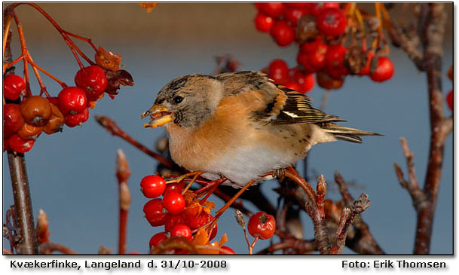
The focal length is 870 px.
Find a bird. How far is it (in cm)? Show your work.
Location: (240, 125)
Opposite edges: (141, 116), (378, 134)
Span in the image = sqrt((378 - 141)^2 + (134 - 116)^2) = 238 px
Actual span: about 16.1 cm
Depth = focal length * actual span / span in the image = 870 * 16.1 / 238 = 58.9 cm
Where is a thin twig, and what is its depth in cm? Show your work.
Location: (123, 198)
Opposite edges: (120, 149), (123, 253)
Span in the image = sqrt((123 - 120)^2 + (253 - 149)^2) = 104 px
Actual span: about 5.6 cm
Depth = focal length * actual span / span in the image = 870 * 5.6 / 104 = 46.8 cm
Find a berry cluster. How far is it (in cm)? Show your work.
Location: (48, 108)
Opposite edges: (3, 127), (130, 76)
Span in the image = sqrt((130 - 3)^2 + (127 - 76)^2) = 137 px
Actual span: about 7.3 cm
Depth = focal length * actual span / span in the image = 870 * 7.3 / 137 = 46.4 cm
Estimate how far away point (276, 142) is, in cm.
59.1
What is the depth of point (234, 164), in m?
0.572
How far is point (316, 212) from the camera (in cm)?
45.6
